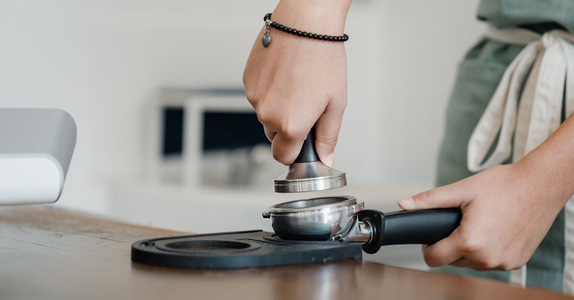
Query: Tell which of the beaded bracelet and the black rubber tamping mat at x=238, y=251 is physically bigger. Answer in a sentence.
Result: Of the black rubber tamping mat at x=238, y=251 and the beaded bracelet, the one you would call bigger is the black rubber tamping mat.
Query: What's the grasp width for the black portafilter handle at x=408, y=226? Answer in a sentence.
Result: The true width of the black portafilter handle at x=408, y=226 is 1.0 inches.
Query: open gripper how much for the coffee tamper? Answer in a sentence.
Result: From the image, the width of the coffee tamper is estimated at 2.2 inches.
